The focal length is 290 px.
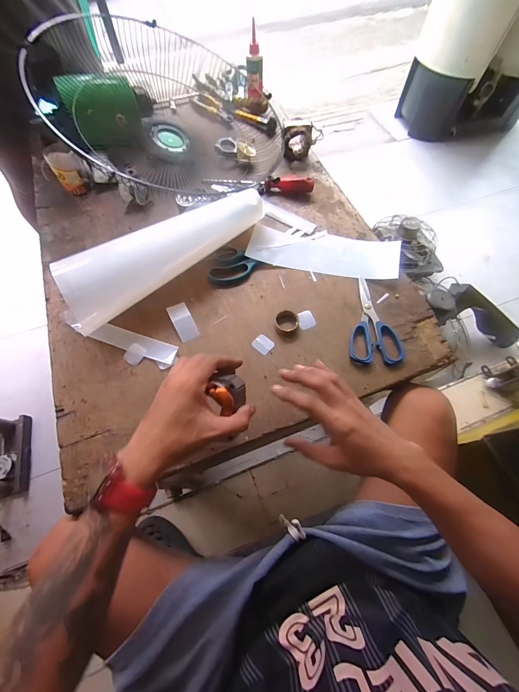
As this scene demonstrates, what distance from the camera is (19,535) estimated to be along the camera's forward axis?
94.4 cm

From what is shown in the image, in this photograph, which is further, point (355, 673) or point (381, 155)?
point (381, 155)

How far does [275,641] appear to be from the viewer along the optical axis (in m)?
0.351

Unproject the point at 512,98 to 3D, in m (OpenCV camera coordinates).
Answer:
(1.522, -1.487, 1.739)

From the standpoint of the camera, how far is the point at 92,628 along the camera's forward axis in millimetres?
264

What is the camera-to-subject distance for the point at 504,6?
1375 mm

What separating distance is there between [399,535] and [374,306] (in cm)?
36.7

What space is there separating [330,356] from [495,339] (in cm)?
107.0

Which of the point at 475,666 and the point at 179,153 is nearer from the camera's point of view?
the point at 475,666

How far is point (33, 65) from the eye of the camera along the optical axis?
2.274 feet

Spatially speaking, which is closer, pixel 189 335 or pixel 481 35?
pixel 189 335

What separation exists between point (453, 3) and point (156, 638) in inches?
97.15

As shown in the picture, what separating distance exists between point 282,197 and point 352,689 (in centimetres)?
74.6

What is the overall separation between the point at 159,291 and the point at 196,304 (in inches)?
2.92

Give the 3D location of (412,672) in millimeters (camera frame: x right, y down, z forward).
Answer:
(133, 285, 252)

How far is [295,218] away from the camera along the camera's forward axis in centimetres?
60.9

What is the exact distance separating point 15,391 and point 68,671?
129.8 centimetres

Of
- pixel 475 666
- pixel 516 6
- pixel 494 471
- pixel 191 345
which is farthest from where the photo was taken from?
pixel 516 6

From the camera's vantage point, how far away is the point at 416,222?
48.93 inches

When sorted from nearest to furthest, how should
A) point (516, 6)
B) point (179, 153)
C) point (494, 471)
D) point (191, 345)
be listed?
point (191, 345)
point (494, 471)
point (179, 153)
point (516, 6)

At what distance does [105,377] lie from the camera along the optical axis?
46.3cm

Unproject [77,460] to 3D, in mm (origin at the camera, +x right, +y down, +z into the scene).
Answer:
(-261, 164, 414)

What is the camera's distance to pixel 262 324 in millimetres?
505
